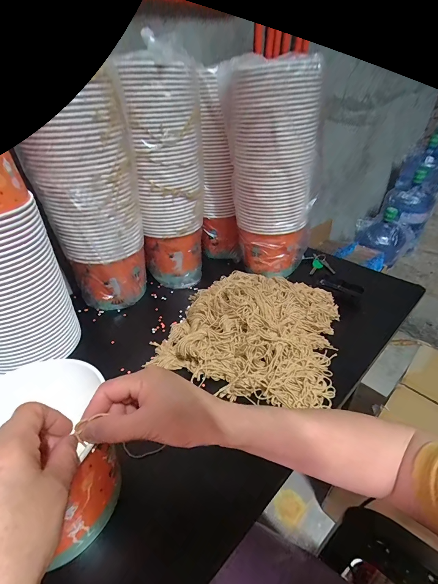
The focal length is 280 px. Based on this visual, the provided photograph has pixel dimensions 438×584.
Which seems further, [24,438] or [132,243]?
[132,243]

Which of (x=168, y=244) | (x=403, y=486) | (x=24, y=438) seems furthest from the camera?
(x=168, y=244)

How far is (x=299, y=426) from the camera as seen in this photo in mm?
264

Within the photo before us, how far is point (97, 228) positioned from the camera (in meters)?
0.496

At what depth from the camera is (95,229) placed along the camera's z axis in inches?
19.60

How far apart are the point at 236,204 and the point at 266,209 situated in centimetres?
7.5

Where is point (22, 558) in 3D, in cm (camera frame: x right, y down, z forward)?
(-10.0, 13.6, 14.3)

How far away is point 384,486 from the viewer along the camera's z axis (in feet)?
0.890

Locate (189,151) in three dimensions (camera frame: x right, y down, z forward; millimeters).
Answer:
(-62, -291, 579)

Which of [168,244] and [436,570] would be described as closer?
[436,570]

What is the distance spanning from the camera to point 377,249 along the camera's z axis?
1579 mm

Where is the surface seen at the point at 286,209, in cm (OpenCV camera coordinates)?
(15.1, -18.6, 62.7)

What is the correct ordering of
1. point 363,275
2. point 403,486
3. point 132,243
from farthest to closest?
point 363,275 → point 132,243 → point 403,486

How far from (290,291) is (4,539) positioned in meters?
0.509

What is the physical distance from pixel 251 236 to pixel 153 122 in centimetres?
30.1

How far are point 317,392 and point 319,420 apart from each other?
14.7 centimetres

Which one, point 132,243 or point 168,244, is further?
point 168,244

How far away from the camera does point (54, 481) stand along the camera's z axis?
178 millimetres

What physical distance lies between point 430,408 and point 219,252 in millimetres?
723

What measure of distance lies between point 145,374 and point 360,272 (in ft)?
2.205

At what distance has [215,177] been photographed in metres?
0.673

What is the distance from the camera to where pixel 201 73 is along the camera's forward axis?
562mm

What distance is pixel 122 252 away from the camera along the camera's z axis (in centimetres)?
53.5
